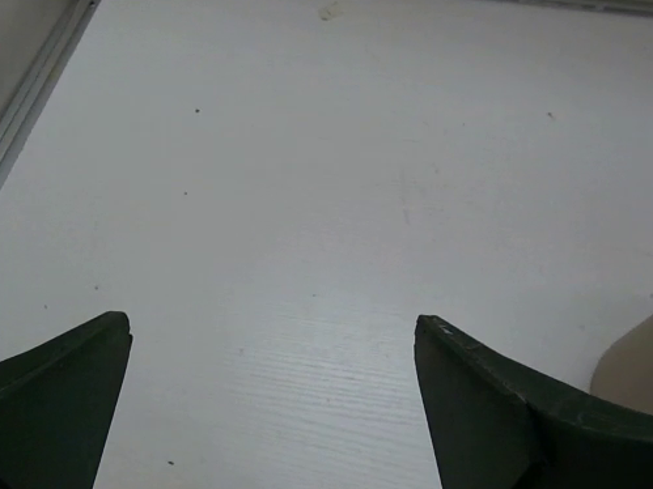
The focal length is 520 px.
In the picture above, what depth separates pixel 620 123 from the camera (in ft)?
1.74

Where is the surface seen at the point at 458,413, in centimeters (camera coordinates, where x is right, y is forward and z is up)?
(2.8, 11.1, -3.6)

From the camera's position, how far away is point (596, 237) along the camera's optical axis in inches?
18.14

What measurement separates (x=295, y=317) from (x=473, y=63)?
1.129 ft

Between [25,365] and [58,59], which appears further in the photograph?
[58,59]

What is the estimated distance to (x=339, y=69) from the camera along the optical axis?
0.55 m

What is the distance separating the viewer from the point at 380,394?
1.255 feet

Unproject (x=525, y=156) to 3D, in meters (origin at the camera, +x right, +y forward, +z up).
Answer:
(0.187, 0.503, 0.083)

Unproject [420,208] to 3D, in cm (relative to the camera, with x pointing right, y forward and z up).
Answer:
(8.3, 46.8, 3.2)

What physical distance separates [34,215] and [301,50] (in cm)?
32.1

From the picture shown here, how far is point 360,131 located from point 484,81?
0.15m

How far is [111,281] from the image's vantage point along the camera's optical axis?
417 millimetres

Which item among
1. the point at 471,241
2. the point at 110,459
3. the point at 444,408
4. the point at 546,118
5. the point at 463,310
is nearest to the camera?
the point at 444,408

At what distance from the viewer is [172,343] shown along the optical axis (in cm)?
39.4

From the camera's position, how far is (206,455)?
35.3 centimetres

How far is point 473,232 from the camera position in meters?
0.46

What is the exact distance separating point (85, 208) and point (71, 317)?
106 mm

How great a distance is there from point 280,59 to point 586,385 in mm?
422

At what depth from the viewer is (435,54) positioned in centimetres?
56.9

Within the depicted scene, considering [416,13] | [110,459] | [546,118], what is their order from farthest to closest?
1. [416,13]
2. [546,118]
3. [110,459]

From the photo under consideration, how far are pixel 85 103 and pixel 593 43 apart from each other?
1.788ft

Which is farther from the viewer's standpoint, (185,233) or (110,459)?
(185,233)

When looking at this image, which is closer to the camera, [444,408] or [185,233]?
[444,408]
